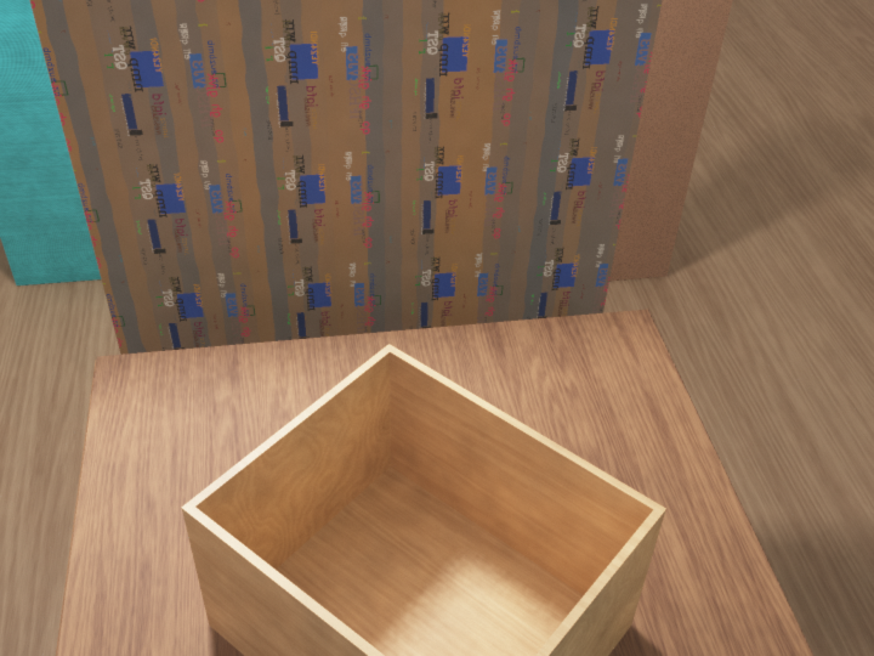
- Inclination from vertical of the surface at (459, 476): 0 degrees
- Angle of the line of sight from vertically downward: 48 degrees
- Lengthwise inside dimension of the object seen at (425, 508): 25.4 centimeters
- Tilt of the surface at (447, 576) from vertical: 90 degrees
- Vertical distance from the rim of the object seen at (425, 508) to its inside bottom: 14.9 centimeters
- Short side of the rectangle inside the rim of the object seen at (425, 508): 21.2 centimeters
